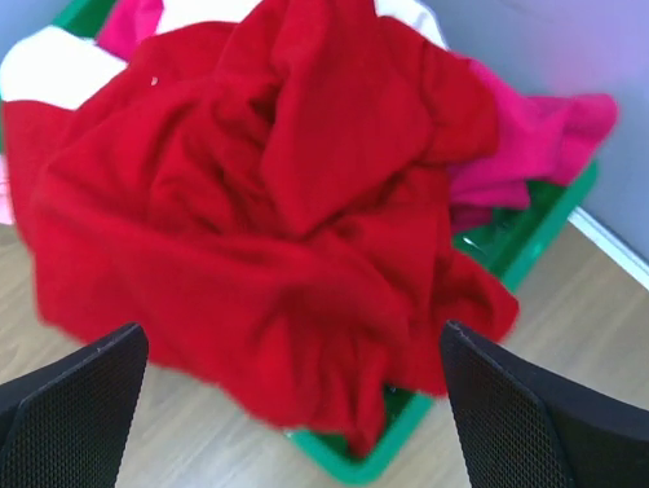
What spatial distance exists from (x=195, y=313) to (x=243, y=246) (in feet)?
0.130

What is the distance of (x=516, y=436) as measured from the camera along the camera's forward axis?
0.095m

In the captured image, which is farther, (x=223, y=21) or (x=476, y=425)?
(x=223, y=21)

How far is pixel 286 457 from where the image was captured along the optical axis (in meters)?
0.340

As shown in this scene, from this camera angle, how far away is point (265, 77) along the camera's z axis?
9.61 inches

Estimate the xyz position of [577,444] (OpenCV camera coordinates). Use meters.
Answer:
(0.037, 0.029, 0.073)

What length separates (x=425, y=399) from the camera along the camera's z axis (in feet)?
0.940

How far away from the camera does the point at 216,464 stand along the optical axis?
34.2 cm

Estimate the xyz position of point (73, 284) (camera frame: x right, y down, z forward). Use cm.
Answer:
(-12.4, 2.0, 24.5)

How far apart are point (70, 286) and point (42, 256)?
0.021 m

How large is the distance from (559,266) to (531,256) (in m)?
0.068

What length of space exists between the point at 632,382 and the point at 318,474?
8.61 inches

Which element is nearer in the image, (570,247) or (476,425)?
(476,425)

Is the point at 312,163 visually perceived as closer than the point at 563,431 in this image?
No

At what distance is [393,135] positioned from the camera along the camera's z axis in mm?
268

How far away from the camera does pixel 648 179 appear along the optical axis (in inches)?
13.56

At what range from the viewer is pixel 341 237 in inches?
9.59

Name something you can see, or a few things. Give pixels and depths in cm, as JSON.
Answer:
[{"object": "green tray", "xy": [358, 465], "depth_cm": 27.7}, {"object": "magenta shirt", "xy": [526, 148], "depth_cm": 29.5}, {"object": "red shirt", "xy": [268, 199], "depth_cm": 23.9}]
